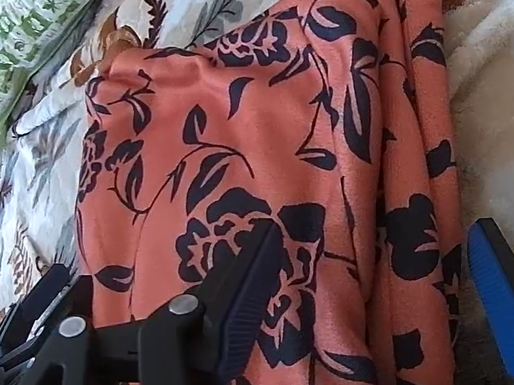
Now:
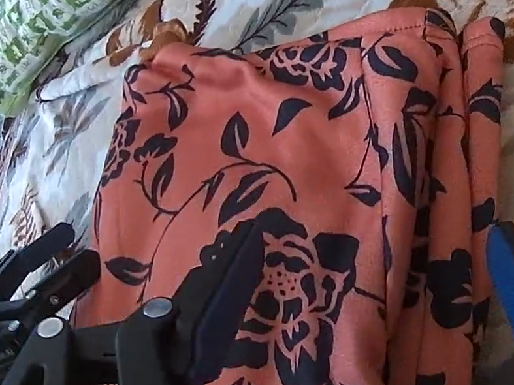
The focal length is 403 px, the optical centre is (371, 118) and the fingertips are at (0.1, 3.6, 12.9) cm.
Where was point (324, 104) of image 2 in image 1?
[265, 75]
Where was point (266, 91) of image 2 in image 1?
[219, 79]
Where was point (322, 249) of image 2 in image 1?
[289, 222]
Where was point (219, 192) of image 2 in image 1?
[183, 182]
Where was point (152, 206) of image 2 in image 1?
[129, 210]
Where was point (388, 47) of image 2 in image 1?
[322, 8]
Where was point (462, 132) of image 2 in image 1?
[404, 77]
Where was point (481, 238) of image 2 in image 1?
[441, 184]
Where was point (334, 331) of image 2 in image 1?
[314, 299]
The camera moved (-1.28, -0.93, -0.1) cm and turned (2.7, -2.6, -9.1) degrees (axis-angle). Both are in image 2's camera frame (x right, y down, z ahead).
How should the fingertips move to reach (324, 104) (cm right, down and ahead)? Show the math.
Same point in image 1: (265, 75)
Lens distortion: too large to triangulate
Depth ≈ 17.3 cm
Right of the camera = (x − centre x) × depth ÷ focal length = (324 − 371) × 17.3 ÷ 403 = -2.0 cm
Down from the camera = (y − centre y) × depth ÷ focal length = (104 − 118) × 17.3 ÷ 403 = -0.6 cm
Offset = (right, down, depth) − fingertips = (-2.0, -0.6, 17.3) − (0.1, 3.6, 12.9) = (-2.1, -4.2, 4.4) cm
Between the fingers? no
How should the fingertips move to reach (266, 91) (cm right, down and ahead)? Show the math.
Same point in image 1: (219, 79)
Lens distortion: too large to triangulate
Depth ≈ 19.0 cm
Right of the camera ≈ -5.1 cm
Down from the camera ≈ -1.3 cm
Offset = (right, down, depth) − fingertips = (-5.1, -1.3, 19.0) − (0.1, 3.6, 12.9) = (-5.2, -4.9, 6.1) cm
Between the fingers? no
